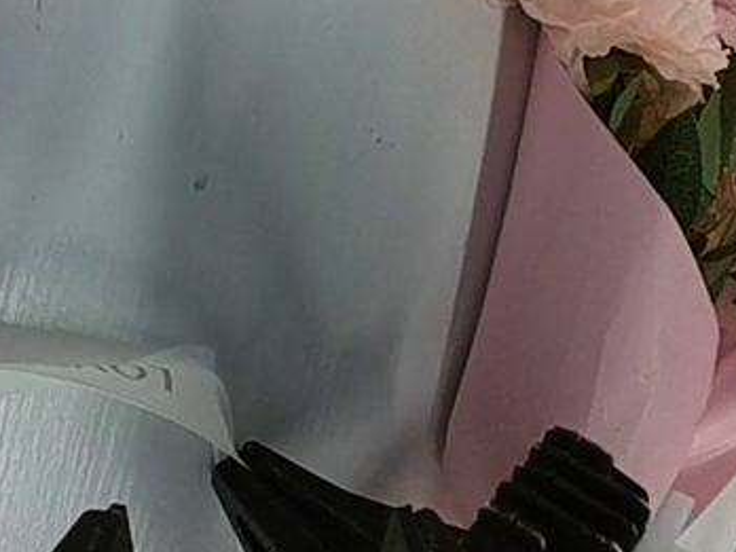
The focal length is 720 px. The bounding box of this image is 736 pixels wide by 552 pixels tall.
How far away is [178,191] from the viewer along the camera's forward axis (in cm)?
17.9

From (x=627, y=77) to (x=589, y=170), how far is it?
3.6 centimetres

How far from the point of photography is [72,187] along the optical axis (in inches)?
6.31

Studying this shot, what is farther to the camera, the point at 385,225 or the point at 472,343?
the point at 472,343

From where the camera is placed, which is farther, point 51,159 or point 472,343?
point 472,343

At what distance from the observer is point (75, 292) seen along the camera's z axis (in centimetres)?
16.8

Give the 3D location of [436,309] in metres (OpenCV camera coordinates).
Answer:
(0.024, 0.012, 0.256)

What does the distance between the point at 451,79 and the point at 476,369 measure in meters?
0.102

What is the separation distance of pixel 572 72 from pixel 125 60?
14.6 cm

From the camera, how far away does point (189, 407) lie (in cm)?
19.9

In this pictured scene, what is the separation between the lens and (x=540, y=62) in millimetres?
245

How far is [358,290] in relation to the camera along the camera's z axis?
230mm

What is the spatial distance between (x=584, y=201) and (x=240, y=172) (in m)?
0.111

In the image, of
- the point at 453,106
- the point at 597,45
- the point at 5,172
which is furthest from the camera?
the point at 453,106

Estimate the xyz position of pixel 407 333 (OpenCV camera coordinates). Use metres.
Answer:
(0.014, 0.020, 0.249)

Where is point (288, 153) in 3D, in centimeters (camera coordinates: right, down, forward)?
(-2.2, -3.4, 19.8)

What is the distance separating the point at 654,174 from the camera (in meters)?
0.239

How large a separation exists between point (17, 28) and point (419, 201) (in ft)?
0.455

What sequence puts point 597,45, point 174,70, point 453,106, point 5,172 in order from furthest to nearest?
point 453,106 > point 597,45 > point 174,70 > point 5,172

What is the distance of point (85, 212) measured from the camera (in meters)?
0.164

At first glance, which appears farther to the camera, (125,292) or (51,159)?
(125,292)

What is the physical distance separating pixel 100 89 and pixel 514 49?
15.4cm

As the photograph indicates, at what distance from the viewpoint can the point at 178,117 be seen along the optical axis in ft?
0.569
